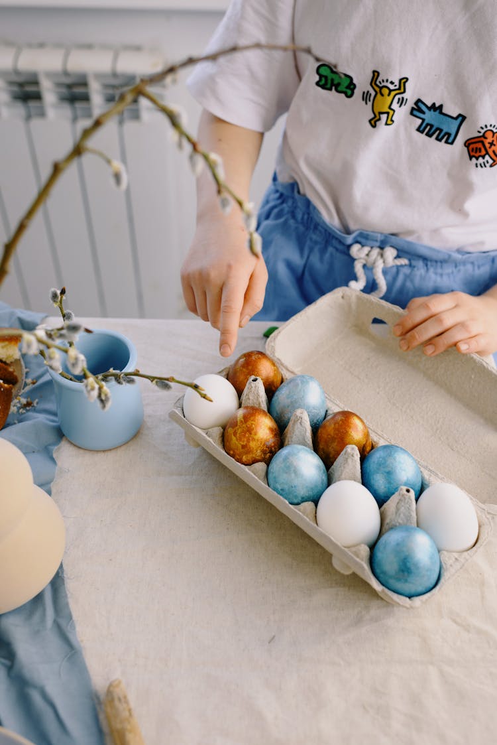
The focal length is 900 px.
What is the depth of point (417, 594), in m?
0.592
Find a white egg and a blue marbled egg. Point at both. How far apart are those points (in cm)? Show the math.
White egg: at (349, 514), depth ≈ 60.6 cm
Blue marbled egg: at (406, 561), depth ≈ 58.6 cm
Difference across the image ≈ 4.4 cm
Depth difference = 60.6 - 58.6 = 2.0 cm
Distance = √(difference across the image² + depth difference²) = √(4.4² + 2.0²) = 4.8 cm
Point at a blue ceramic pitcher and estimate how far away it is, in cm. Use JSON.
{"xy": [90, 412], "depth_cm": 68.3}
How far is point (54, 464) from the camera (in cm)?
69.6
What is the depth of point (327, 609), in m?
0.621
